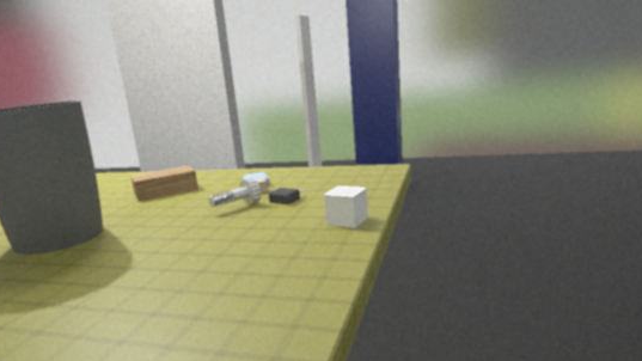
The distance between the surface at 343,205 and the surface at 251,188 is 166 millimetres.
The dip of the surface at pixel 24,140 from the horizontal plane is 89 deg.
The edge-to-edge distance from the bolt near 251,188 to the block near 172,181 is 137 millimetres.
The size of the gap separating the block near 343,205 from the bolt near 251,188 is 129 millimetres.
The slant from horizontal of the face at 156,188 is 90 deg.
